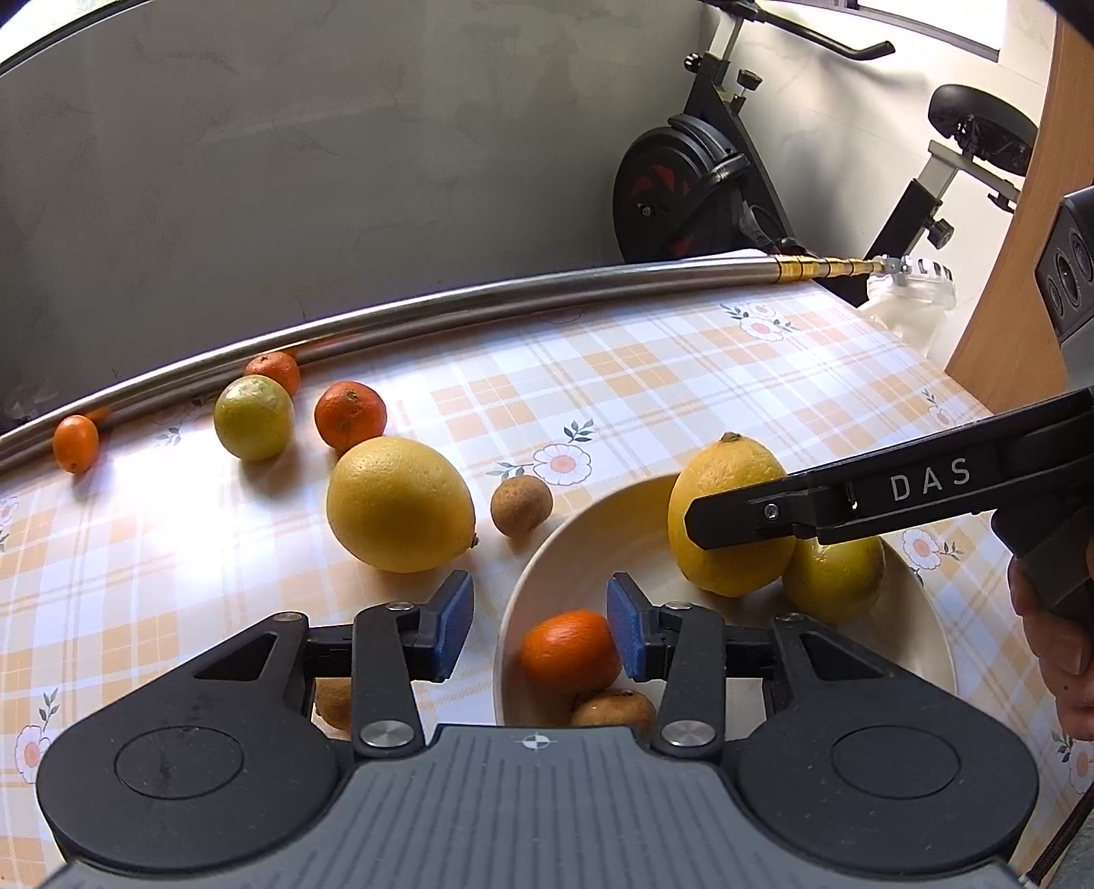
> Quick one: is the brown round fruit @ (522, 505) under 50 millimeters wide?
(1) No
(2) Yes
2
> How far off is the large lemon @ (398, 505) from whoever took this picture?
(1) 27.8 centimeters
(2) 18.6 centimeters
2
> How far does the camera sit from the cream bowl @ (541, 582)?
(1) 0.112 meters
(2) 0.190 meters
2
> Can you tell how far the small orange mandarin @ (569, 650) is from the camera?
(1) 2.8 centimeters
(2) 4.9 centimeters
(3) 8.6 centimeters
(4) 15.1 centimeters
4
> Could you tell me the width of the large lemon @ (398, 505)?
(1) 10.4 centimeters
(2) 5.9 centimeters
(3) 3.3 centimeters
2
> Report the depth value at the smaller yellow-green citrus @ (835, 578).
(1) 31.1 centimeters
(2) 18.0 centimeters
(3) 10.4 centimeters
2
